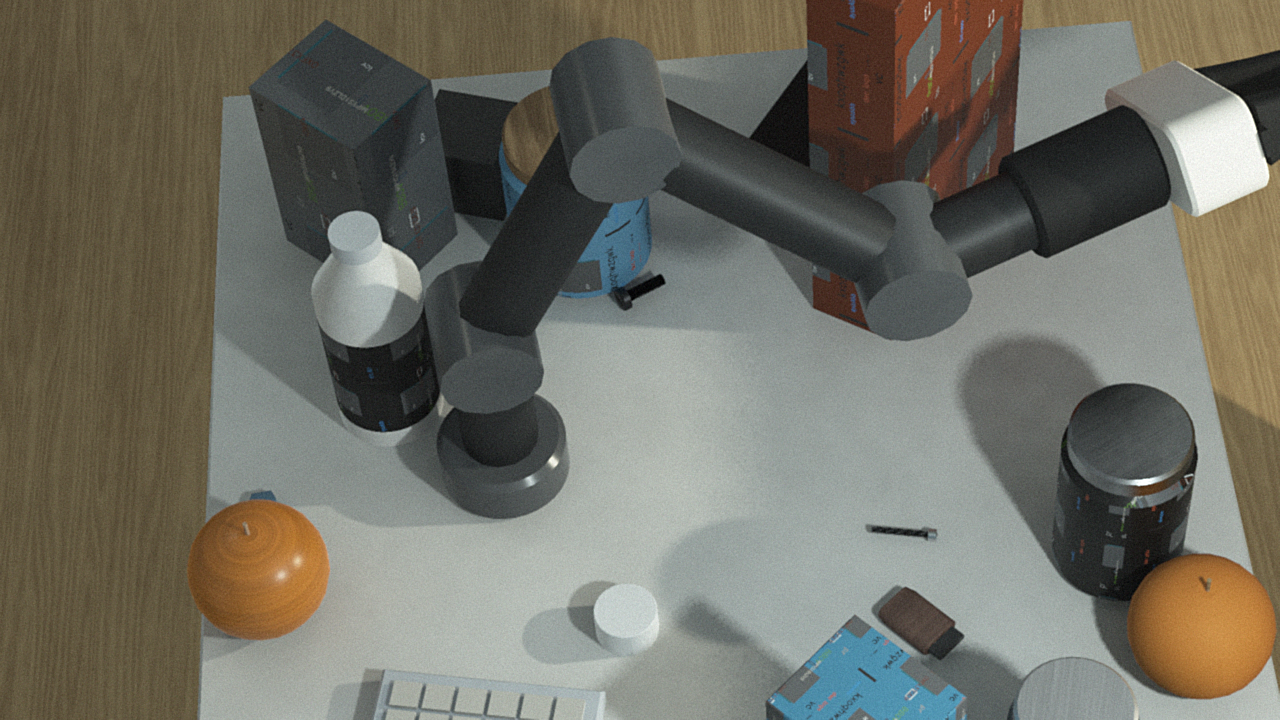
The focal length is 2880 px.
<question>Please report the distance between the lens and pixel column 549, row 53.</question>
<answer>approximately 289 cm</answer>
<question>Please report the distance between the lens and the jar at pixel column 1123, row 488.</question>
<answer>approximately 158 cm</answer>
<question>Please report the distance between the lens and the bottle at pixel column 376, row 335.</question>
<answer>approximately 169 cm</answer>
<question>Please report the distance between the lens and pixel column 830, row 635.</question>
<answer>approximately 167 cm</answer>
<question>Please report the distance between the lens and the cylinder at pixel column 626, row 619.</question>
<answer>approximately 166 cm</answer>
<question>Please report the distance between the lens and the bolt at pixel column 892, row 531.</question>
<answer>approximately 171 cm</answer>
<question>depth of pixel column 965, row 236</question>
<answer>approximately 156 cm</answer>
